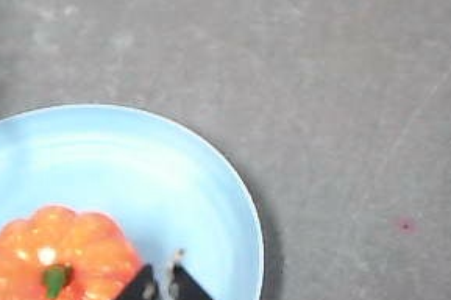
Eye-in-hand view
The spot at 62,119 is 2.2 cm above the table.
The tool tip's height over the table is 18.5 cm.
